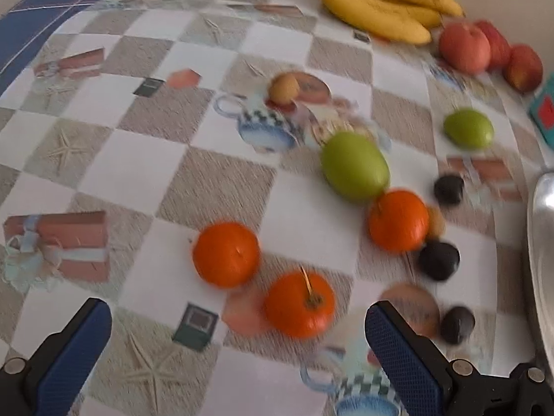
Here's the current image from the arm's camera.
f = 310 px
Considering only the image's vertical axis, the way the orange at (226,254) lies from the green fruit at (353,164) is down.
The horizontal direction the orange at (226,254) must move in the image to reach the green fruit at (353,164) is right.
